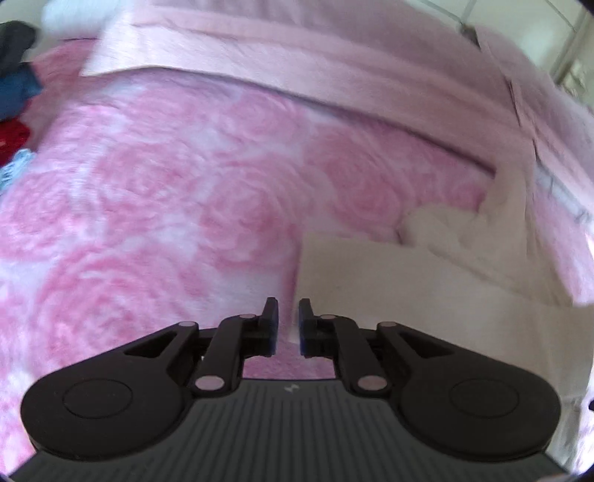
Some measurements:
1. Compute the depth of the folded pale pink cover at (297, 48) in camera coordinates. Report lengths in millimetres. Number only.
271
2. checking depth order, the folded pale-pink bedding at (333, 59) or the pink rose-patterned blanket at (167, 193) nearer the camera?
pink rose-patterned blanket
3. For this photo, is the spot at (384, 298) or the spot at (316, 200) closer to the camera?
spot at (384, 298)
4. whats closer to the camera the spot at (298, 205) or the spot at (73, 326)
spot at (73, 326)
5. Figure out whether the spot at (200, 230) or the spot at (398, 363) is nearer the camera.
spot at (398, 363)
6. Now find how far the folded pale-pink bedding at (333, 59) is from the cream garment at (427, 282). Report lengths in millimetres. Number only.
271
7. Give me the range from the camera to the cream garment at (427, 282). Report lengths in millimetres. Number only.
210
8. What's the distance from my viewpoint to the spot at (388, 269), in millimetres? Number only.
209
